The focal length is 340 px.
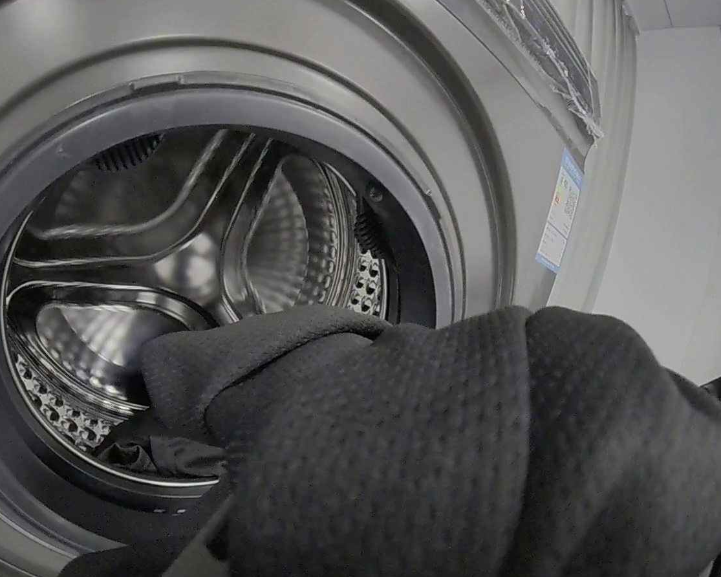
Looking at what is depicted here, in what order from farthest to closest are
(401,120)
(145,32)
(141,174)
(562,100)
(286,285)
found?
(286,285)
(141,174)
(562,100)
(401,120)
(145,32)

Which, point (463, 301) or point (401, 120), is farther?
point (463, 301)

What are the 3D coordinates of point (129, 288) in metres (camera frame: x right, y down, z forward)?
(-0.292, 0.004, 0.365)

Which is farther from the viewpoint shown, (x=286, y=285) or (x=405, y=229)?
(x=286, y=285)

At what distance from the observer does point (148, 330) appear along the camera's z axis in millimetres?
393

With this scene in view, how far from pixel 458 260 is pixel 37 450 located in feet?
1.079

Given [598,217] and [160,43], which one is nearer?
[160,43]

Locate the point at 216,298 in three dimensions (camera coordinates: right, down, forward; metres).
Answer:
(-0.193, 0.015, 0.426)

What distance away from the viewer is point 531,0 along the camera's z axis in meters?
0.198

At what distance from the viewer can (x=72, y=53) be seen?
84 millimetres

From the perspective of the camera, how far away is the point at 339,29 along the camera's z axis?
0.141m

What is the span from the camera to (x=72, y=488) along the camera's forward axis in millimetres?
164

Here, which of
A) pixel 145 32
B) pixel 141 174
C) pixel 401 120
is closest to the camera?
pixel 145 32

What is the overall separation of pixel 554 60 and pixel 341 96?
199 millimetres

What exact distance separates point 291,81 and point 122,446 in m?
0.344

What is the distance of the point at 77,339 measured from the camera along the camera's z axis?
34.3cm

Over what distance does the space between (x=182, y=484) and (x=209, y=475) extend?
0.093 feet

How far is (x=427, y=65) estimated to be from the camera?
0.173 meters

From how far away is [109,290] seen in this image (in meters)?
0.353

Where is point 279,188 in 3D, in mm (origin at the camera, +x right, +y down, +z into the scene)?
(-114, -141, 449)

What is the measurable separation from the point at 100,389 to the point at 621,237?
2.644 meters

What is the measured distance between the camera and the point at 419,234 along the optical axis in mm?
203

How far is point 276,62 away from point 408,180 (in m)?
0.096
